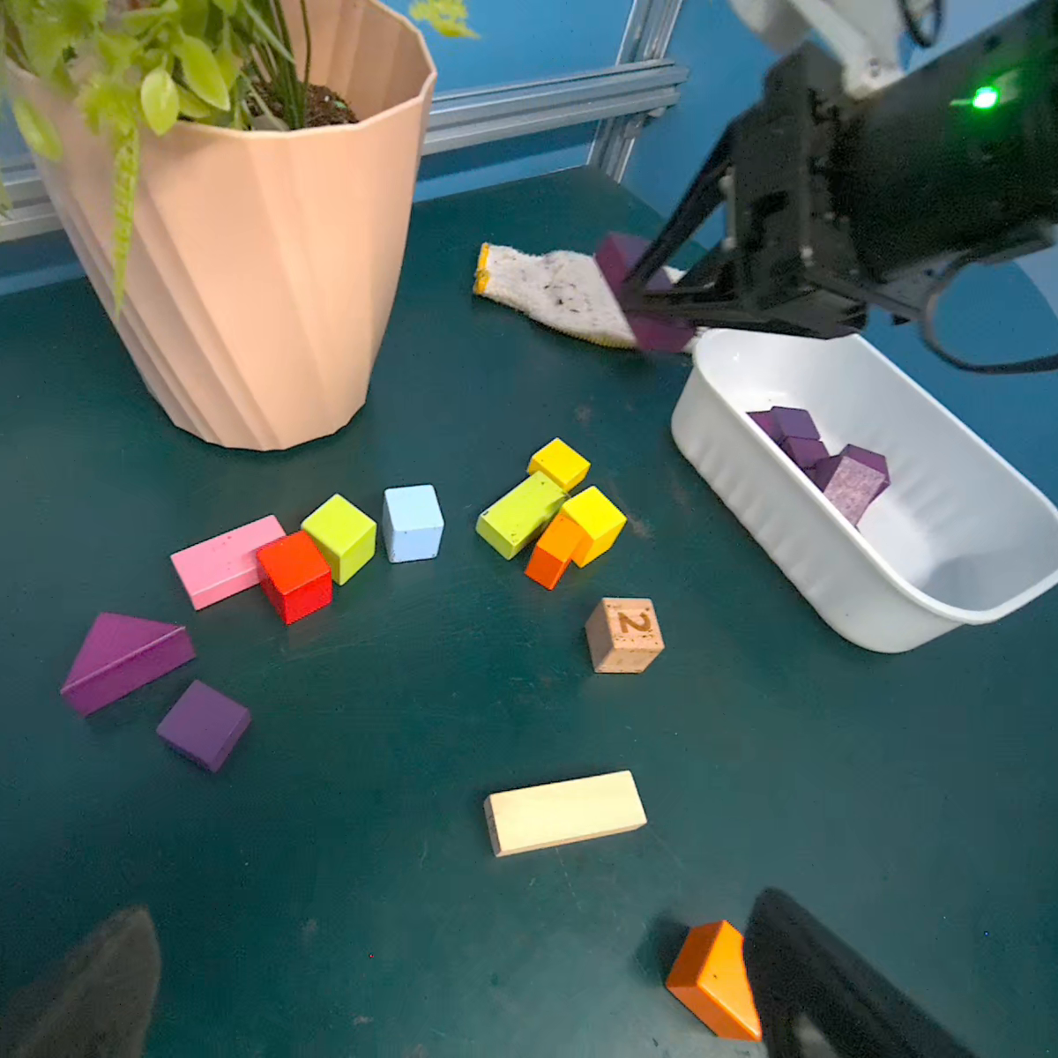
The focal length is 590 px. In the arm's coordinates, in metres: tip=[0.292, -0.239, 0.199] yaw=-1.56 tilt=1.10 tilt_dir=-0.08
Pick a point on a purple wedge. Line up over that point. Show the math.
Purple wedge: at (123, 660)
Spot straight below the gripper: (370, 983)
Error right in the image ≈ -0.123 m
Error up in the image ≈ 0.115 m
Image right, in the arm's axes = (cos(yaw), sin(yaw)) = (cos(-1.56), sin(-1.56)) = (0.011, -1.000)
Image up, in the arm's axes = (-sin(yaw), cos(yaw)) = (1.000, 0.011)
Move = error right · image right + error up · image up = -0.123 · (0.011, -1.000) + 0.115 · (1.000, 0.011) = (0.114, 0.124) m
Target = tip + move = (0.292, -0.239) + (0.114, 0.124) = (0.406, -0.115) m
Length of the move = √(0.114² + 0.124²) = 0.168 m
Lined up before the move (within 0.02 m)? 0.168 ≥ 0.02, so no
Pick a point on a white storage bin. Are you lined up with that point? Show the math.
White storage bin: at (895, 621)
Spot straight below the gripper: (370, 983)
Error right in the image ≈ 0.288 m
Error up in the image ≈ 0.162 m
Image right, in the arm's axes = (cos(yaw), sin(yaw)) = (cos(-1.56), sin(-1.56)) = (0.011, -1.000)
Image up, in the arm's axes = (-sin(yaw), cos(yaw)) = (1.000, 0.011)
Move = error right · image right + error up · image up = 0.288 · (0.011, -1.000) + 0.162 · (1.000, 0.011) = (0.165, -0.286) m
Target = tip + move = (0.292, -0.239) + (0.165, -0.286) = (0.457, -0.525) m
Length of the move = √(0.165² + (-0.286)²) = 0.330 m
Lined up (within 0.02 m)? 0.330 ≥ 0.02, so no
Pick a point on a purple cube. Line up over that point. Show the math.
Purple cube: at (203, 724)
Spot straight below the gripper: (370, 983)
Error right in the image ≈ -0.085 m
Error up in the image ≈ 0.093 m
Image right, in the arm's axes = (cos(yaw), sin(yaw)) = (cos(-1.56), sin(-1.56)) = (0.011, -1.000)
Image up, in the arm's axes = (-sin(yaw), cos(yaw)) = (1.000, 0.011)
Move = error right · image right + error up · image up = -0.085 · (0.011, -1.000) + 0.093 · (1.000, 0.011) = (0.092, 0.086) m
Target = tip + move = (0.292, -0.239) + (0.092, 0.086) = (0.384, -0.153) m
Length of the move = √(0.092² + 0.086²) = 0.126 m
Lined up before the move (within 0.02 m)? 0.126 ≥ 0.02, so no
